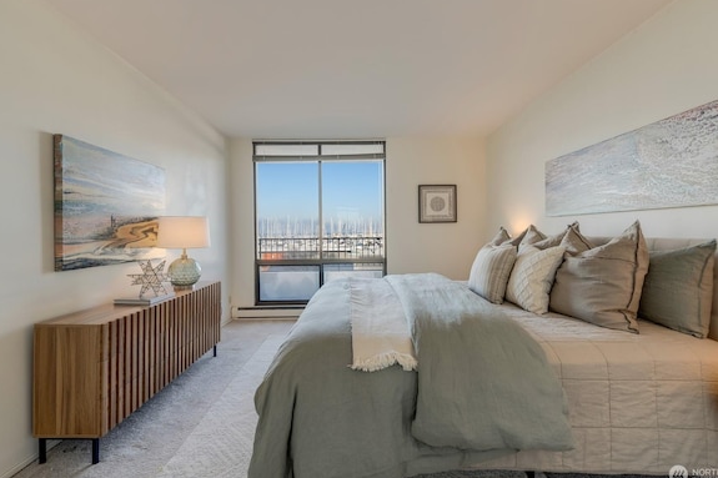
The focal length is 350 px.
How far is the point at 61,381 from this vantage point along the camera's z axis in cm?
183

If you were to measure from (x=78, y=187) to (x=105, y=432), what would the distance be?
137cm

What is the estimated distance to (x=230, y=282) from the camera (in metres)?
4.74

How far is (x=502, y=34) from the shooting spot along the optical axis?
2.16m

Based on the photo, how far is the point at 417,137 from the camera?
15.5 ft

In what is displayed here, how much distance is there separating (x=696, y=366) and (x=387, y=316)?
131 cm

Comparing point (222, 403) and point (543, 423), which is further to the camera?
point (222, 403)

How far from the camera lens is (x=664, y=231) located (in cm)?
199

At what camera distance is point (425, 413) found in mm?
1349

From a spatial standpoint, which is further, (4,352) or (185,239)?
(185,239)

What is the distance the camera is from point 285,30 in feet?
6.96

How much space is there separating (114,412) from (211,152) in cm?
299

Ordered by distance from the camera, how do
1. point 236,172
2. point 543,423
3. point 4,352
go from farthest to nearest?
point 236,172, point 4,352, point 543,423

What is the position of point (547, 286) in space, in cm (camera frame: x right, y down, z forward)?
(112, 28, 207)

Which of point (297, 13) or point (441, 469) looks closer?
point (441, 469)

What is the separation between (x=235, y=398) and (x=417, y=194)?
3283 mm

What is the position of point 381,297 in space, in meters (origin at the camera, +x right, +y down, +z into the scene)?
(0.15, 0.38, 2.29)

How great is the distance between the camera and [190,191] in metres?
3.60

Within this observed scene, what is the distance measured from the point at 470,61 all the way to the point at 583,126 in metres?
1.03

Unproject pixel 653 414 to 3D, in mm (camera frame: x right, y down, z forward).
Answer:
(1214, 723, 1450)

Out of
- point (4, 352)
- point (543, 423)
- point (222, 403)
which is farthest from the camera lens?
point (222, 403)

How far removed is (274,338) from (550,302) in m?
2.87

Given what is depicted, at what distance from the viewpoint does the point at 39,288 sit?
1888 mm
